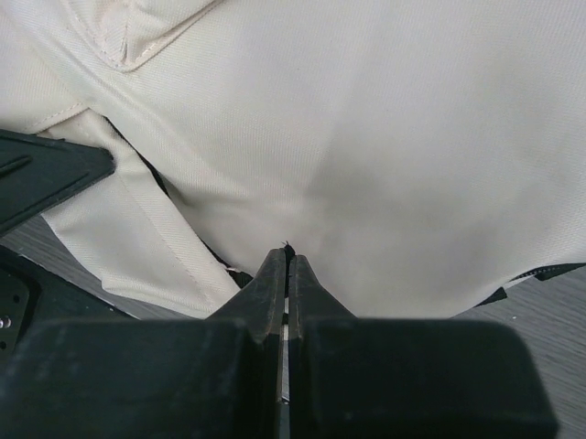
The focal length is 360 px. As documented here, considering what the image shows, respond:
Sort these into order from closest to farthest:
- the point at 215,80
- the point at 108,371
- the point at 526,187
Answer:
the point at 108,371, the point at 526,187, the point at 215,80

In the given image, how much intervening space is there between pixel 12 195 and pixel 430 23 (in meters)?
0.20

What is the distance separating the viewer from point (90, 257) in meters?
0.20

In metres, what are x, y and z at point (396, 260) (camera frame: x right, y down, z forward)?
(0.048, 0.020, 0.170)

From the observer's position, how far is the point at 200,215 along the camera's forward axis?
0.657 ft

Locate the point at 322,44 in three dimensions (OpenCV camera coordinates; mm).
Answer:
(12, -76, 155)

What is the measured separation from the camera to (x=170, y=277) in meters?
0.19

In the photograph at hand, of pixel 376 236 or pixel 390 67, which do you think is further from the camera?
pixel 376 236

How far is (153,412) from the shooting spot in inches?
1.16

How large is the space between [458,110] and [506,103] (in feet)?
0.06

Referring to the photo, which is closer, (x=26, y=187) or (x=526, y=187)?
(x=526, y=187)

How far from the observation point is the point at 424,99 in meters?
0.15

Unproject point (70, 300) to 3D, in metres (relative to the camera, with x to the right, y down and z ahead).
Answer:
(-0.167, 0.061, 0.266)

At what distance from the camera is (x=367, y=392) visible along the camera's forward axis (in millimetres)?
31

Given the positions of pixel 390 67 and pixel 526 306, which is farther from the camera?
pixel 526 306

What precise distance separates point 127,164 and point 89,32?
2.60 inches

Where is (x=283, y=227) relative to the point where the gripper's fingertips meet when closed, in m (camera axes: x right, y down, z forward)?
(-0.003, -0.014, 0.035)

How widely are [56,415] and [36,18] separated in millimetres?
219

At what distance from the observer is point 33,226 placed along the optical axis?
0.887ft

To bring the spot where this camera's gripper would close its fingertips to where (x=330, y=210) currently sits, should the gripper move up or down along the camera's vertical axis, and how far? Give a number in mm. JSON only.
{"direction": "up", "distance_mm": 22}

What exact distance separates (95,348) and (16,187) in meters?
0.18

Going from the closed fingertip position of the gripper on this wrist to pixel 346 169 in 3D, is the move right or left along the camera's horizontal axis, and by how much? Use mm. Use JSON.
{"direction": "right", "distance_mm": 27}

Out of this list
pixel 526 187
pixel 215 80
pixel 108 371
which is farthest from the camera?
pixel 215 80

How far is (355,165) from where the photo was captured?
0.16m

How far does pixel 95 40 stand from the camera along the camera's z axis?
0.576 ft

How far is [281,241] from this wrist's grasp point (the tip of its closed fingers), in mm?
38

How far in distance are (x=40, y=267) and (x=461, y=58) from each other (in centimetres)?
30.8
